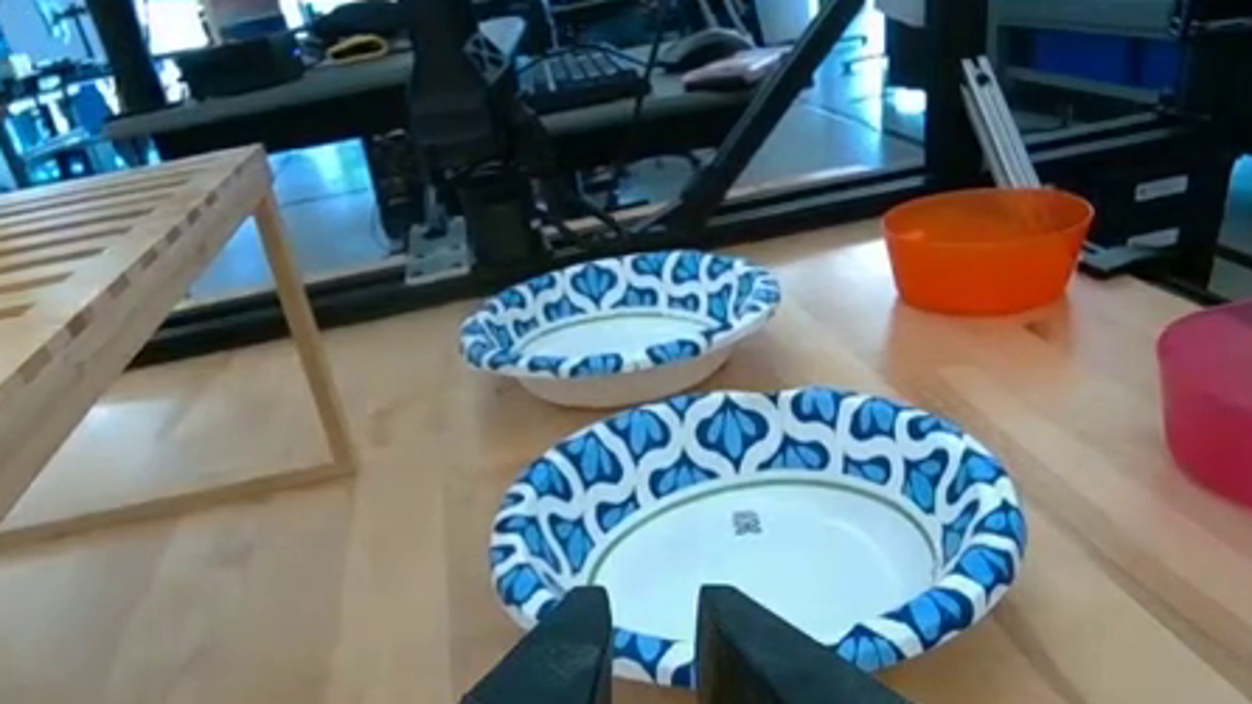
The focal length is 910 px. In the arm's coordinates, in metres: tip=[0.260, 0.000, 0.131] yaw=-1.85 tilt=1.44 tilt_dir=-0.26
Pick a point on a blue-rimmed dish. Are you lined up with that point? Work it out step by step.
Blue-rimmed dish: pixel (753, 517)
Spot straight below the gripper: below the image
Gap right in the image ≈ 0.040 m
Gap up in the image ≈ 0.240 m
Image right, in the arm's axes = (cos(yaw), sin(yaw)) = (cos(-1.85), sin(-1.85)) = (-0.276, -0.961)
Image up, in the arm's axes = (-sin(yaw), cos(yaw)) = (0.961, -0.276)
Move = gap right × image right + gap up × image up = 0.040 × (-0.276, -0.961) + 0.240 × (0.961, -0.276) = (0.220, -0.105) m
New position = tip + move = (0.260, 0.000) + (0.220, -0.105) = (0.480, -0.105) m
Length of the move = √(0.220² + (-0.105)²) = 0.244 m
Lined up (within 0.02 m)? 0.244 ≥ 0.02, so no
